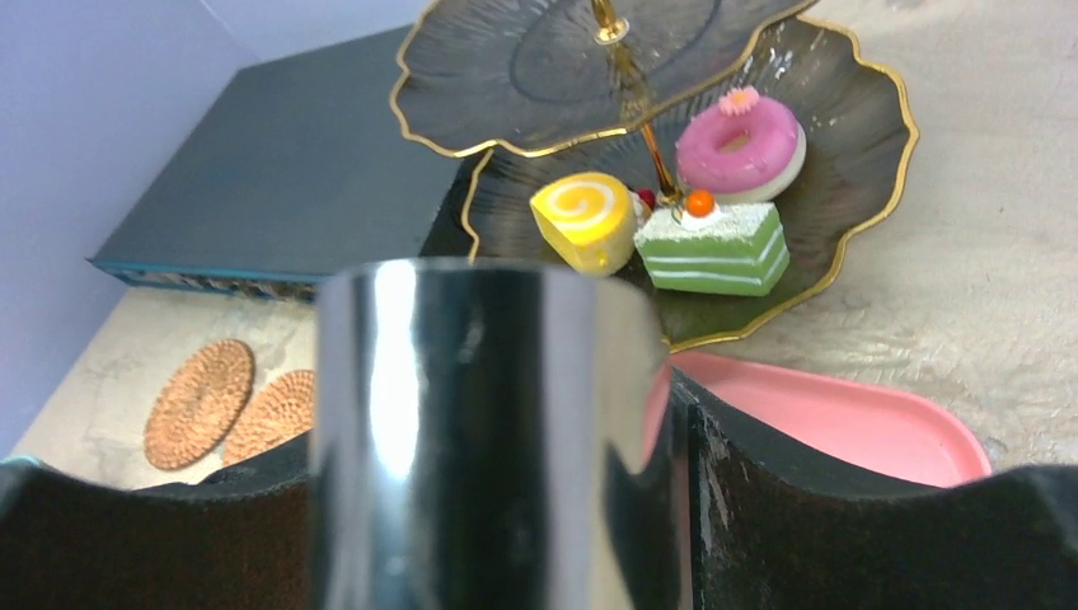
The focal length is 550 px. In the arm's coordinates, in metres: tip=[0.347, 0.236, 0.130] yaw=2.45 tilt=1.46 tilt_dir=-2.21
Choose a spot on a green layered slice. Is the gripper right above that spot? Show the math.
Green layered slice: at (727, 257)
Going straight down, the gripper lands at: (663, 487)
Offset right in the image ≈ 0.049 m
Offset up in the image ≈ 0.088 m
Image right, in the arm's axes = (cos(yaw), sin(yaw)) = (cos(2.45), sin(2.45)) = (-0.770, 0.638)
Image up, in the arm's axes = (-sin(yaw), cos(yaw)) = (-0.638, -0.770)
Move = offset right × image right + offset up × image up = 0.049 × (-0.770, 0.638) + 0.088 × (-0.638, -0.770) = (-0.094, -0.036) m
New position = tip + move = (0.347, 0.236) + (-0.094, -0.036) = (0.253, 0.200) m
Length of the move = √((-0.094)² + (-0.036)²) = 0.101 m
Lined up (within 0.02 m)? 0.101 ≥ 0.02, so no
